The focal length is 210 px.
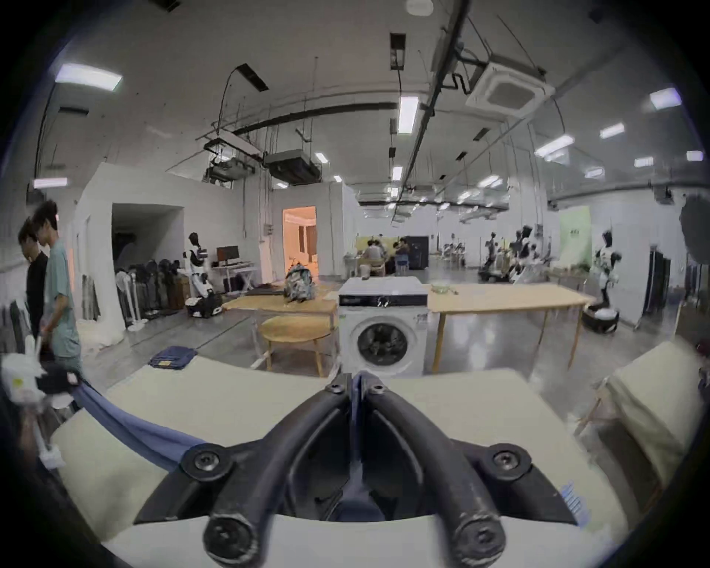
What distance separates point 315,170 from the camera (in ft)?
18.40

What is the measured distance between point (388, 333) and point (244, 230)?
587.6cm

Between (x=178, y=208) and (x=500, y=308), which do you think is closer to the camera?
(x=500, y=308)

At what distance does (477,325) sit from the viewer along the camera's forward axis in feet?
9.69

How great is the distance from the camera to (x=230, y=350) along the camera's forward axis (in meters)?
2.20

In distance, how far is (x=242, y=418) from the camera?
61.5 cm

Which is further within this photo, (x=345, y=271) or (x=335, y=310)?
(x=345, y=271)

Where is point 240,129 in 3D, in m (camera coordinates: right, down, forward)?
(-2.371, -3.204, 3.152)

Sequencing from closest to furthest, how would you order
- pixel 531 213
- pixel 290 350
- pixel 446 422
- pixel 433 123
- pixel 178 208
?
pixel 446 422, pixel 290 350, pixel 178 208, pixel 531 213, pixel 433 123

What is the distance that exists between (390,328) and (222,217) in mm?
5791

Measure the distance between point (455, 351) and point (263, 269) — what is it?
5501 millimetres

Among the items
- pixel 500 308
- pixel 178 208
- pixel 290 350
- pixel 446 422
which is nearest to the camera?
pixel 446 422

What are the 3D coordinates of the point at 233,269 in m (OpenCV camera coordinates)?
(-3.247, -0.398, 5.018)

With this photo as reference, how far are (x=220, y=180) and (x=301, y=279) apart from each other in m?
5.72

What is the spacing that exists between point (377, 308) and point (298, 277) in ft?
2.24

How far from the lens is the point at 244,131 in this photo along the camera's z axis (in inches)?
125.09

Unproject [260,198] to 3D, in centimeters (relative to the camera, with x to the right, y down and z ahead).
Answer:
(-283.7, -257.8, 557.7)

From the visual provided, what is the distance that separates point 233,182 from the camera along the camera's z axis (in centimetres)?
544.3

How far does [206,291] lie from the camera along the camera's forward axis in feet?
10.55

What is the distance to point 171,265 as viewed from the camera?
11.272 ft

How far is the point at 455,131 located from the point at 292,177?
223.87 inches

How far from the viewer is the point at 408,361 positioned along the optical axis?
1.40 m
